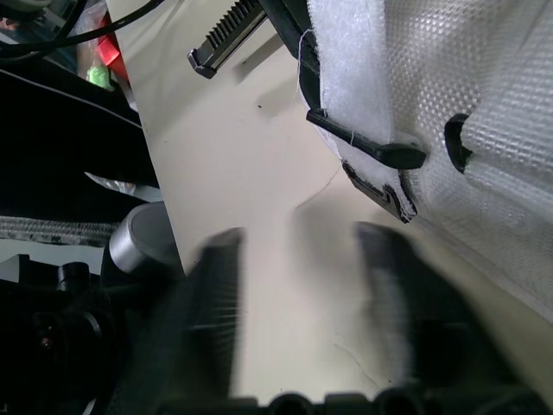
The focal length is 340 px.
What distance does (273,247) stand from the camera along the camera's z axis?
14.1 cm

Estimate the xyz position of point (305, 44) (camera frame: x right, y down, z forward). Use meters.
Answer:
(0.009, -0.053, 0.108)

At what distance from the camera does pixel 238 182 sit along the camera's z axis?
16.0 cm

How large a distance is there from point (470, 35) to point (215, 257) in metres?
0.07

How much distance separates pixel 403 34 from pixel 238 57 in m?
0.13

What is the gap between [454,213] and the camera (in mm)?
80

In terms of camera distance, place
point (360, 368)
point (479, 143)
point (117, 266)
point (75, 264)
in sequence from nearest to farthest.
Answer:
point (479, 143) → point (360, 368) → point (117, 266) → point (75, 264)

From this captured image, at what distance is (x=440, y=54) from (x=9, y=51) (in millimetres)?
293

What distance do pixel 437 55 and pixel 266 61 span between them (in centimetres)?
12.0

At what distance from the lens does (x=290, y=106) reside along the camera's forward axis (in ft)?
0.51

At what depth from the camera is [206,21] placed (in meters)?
0.21

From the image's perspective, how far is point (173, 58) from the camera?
0.707 ft

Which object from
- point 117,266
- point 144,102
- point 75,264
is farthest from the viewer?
point 75,264

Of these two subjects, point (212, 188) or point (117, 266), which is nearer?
point (212, 188)

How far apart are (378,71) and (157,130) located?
0.535 ft

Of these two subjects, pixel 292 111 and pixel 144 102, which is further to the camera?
pixel 144 102

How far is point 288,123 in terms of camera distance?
15.5 centimetres

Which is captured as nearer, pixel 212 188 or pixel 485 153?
pixel 485 153

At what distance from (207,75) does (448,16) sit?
0.13 metres

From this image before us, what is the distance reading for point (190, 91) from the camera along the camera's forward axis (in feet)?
0.65

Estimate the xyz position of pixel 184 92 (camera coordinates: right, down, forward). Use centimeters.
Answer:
(-5.6, -6.9, 20.0)

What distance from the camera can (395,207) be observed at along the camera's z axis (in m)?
0.10

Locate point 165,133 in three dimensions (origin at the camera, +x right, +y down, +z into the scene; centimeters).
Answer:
(-6.7, -4.4, 19.8)
